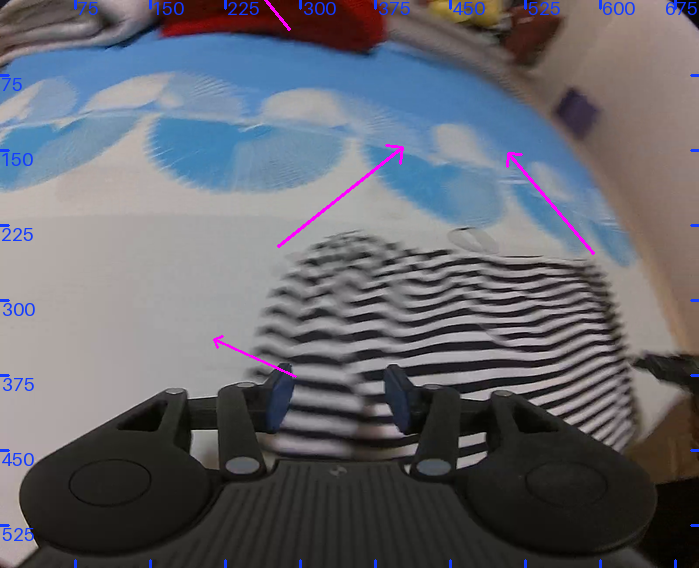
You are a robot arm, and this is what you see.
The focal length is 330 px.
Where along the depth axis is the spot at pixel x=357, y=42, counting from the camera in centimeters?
65.2 cm
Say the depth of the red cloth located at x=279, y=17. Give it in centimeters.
55.4 cm
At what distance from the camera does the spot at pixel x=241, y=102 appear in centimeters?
42.1 cm
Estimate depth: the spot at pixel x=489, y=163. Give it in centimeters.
56.0 cm
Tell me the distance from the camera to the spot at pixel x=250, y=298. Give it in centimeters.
27.1 cm
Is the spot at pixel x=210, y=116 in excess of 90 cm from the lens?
No
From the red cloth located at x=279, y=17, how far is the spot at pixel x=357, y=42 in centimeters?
21.2 cm
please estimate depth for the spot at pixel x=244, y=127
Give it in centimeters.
38.8 cm
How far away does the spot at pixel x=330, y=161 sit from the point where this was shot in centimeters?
39.8 cm
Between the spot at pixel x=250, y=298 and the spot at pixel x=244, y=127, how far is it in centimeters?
26.3 cm
